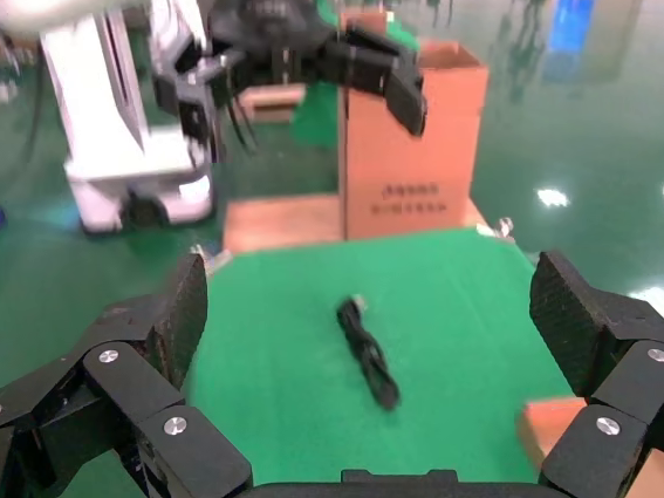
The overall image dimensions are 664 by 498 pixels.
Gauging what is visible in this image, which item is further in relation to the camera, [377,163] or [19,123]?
[19,123]

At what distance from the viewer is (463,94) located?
1504 mm

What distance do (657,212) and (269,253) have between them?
197.3 centimetres

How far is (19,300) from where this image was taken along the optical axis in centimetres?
196.7

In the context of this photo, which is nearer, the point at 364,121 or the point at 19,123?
the point at 364,121

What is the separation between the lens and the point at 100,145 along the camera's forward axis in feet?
6.964

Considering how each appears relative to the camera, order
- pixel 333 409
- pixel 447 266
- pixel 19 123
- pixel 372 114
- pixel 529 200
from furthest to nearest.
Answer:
pixel 19 123 → pixel 529 200 → pixel 372 114 → pixel 447 266 → pixel 333 409

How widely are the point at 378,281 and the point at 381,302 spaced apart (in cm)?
5.4

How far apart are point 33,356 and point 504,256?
62.12 inches

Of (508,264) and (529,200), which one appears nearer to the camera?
(508,264)

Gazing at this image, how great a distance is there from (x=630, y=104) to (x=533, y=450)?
3235mm

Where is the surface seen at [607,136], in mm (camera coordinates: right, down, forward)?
(1536, -627, 2803)

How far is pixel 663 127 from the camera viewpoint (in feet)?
9.501

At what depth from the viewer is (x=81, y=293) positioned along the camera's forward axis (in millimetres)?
1992

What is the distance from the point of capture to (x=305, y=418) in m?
0.673

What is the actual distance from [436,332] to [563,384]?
0.194 m

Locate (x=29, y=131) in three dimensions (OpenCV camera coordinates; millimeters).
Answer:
(-1965, -763, 3323)

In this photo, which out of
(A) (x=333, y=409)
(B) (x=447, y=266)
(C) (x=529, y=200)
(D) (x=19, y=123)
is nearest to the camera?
(A) (x=333, y=409)

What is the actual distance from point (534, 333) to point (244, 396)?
1.472ft

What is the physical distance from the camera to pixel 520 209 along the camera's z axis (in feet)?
7.405

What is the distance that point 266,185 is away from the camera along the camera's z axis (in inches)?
100.22

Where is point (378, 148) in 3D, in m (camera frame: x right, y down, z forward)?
(0.149, -0.319, 1.613)

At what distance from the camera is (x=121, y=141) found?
2137 millimetres
